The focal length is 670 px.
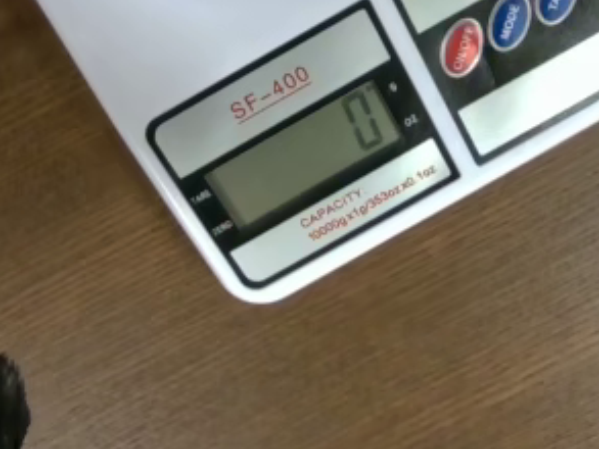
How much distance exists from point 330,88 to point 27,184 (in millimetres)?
96

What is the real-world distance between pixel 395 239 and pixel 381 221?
2.0cm

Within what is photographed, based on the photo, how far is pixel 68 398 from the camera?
8.57 inches

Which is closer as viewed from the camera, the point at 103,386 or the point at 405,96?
the point at 405,96

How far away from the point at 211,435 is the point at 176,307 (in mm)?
44

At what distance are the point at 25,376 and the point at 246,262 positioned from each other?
8.4 cm

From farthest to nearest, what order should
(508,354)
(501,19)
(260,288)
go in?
(508,354)
(260,288)
(501,19)

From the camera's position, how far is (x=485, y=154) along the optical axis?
0.182 metres

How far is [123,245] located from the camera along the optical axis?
0.206 meters

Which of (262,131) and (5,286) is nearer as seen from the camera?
(262,131)

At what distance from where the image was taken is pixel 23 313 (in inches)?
8.32

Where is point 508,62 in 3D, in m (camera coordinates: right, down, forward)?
(0.057, -0.044, 0.174)

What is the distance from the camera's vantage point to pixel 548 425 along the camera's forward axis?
0.218 m

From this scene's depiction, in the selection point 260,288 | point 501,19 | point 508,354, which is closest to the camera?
point 501,19

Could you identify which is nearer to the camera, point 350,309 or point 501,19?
point 501,19

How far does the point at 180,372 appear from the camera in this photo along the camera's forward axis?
215 mm

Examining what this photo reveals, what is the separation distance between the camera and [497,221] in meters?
0.202

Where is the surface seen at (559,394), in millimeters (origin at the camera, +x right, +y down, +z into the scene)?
(85, 56, 216)

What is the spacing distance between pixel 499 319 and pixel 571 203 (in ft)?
0.141

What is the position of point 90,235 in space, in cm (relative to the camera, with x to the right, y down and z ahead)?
(-6.2, 0.3, 20.5)

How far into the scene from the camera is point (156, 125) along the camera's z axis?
0.573 feet

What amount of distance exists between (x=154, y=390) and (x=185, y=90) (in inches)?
3.88

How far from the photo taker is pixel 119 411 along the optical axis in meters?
0.218
